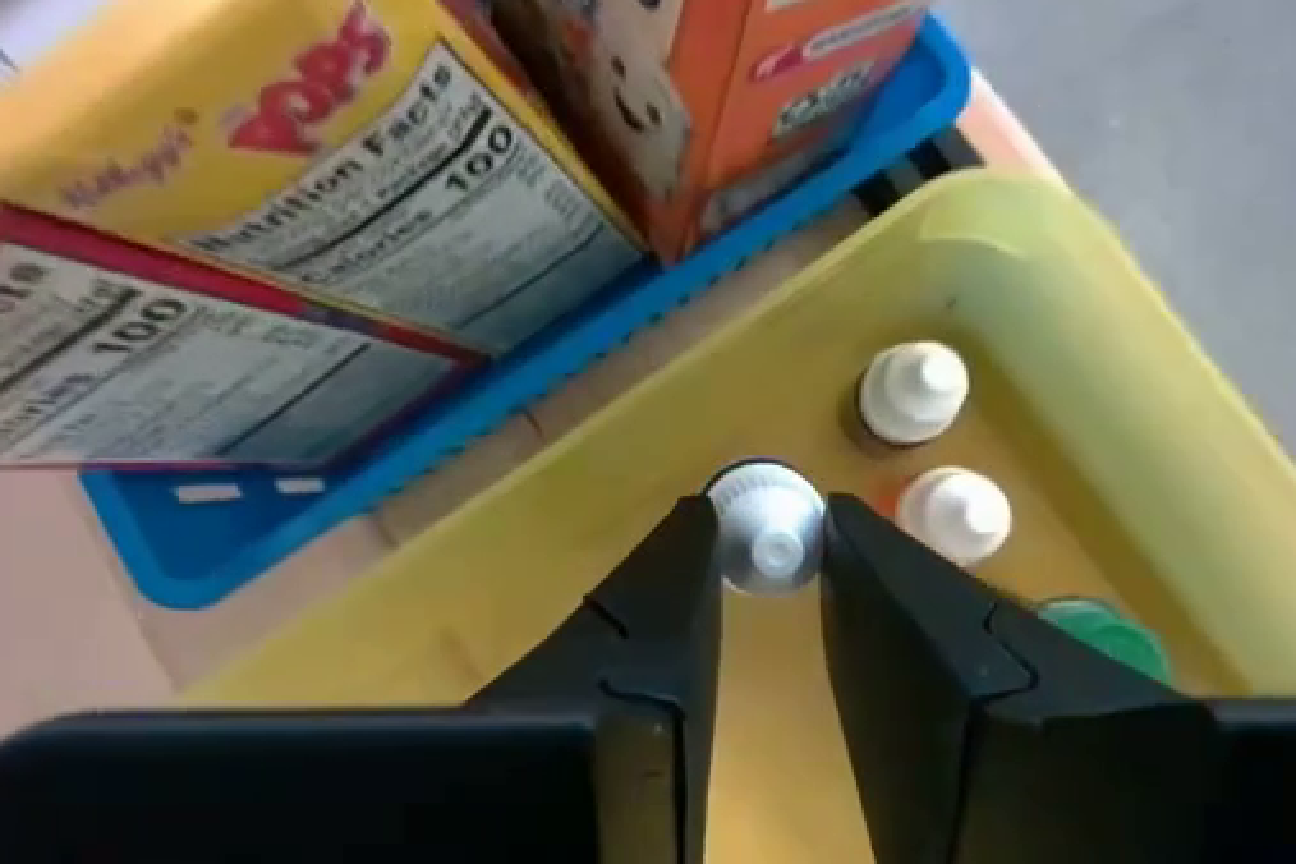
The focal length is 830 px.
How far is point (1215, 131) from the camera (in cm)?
107.9
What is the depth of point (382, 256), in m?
0.108
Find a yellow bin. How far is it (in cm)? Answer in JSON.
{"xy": [1179, 527], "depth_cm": 14.4}
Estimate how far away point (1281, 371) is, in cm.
102.5
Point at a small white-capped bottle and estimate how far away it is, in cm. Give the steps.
Location: (952, 517)
Edge pixels: (914, 483), (1003, 543)
Apparent span = √((1003 - 914)² + (543 - 483)²) = 107 px
Physical span ≈ 1.7 cm
Depth = focal length × physical span / apparent span = 830 × 1.7 / 107 = 13.2 cm
